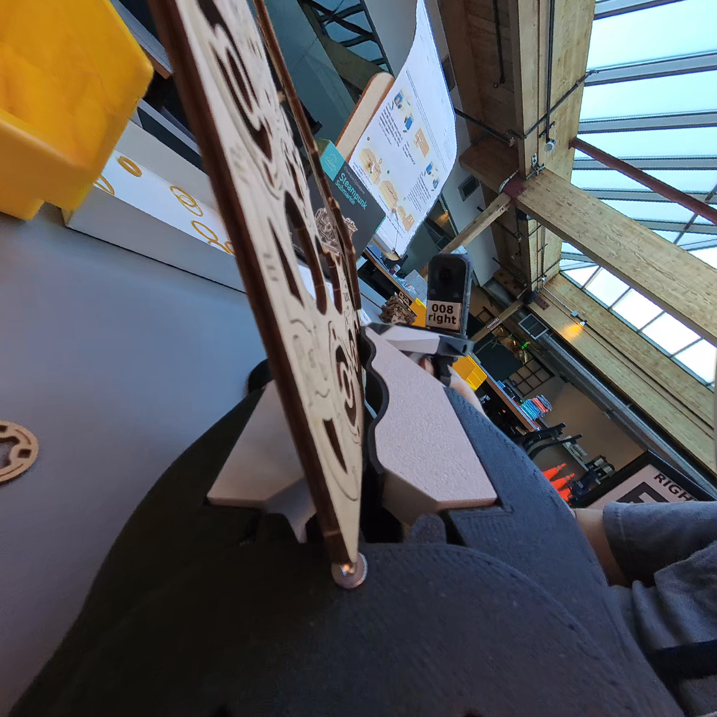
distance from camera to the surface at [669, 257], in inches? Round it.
Approximately 144 in.
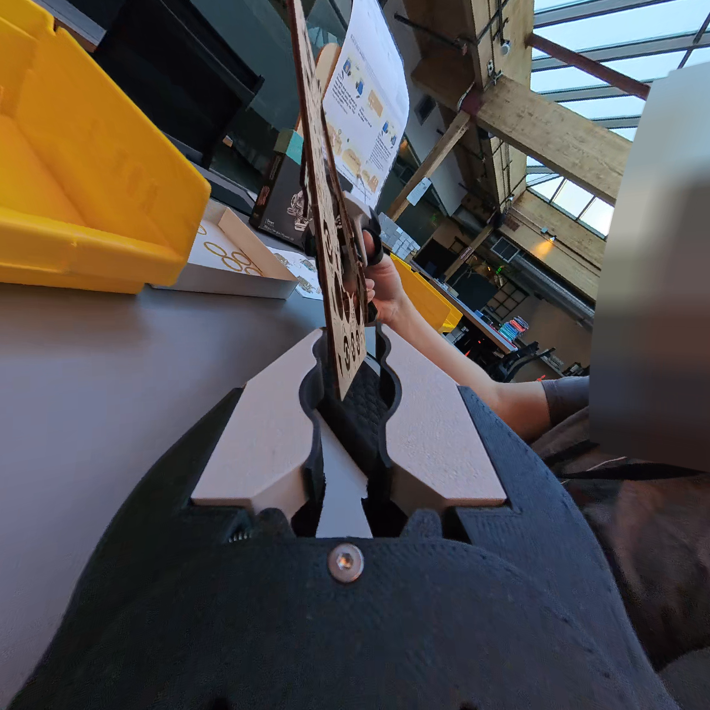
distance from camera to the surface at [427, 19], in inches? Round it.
Approximately 168 in.
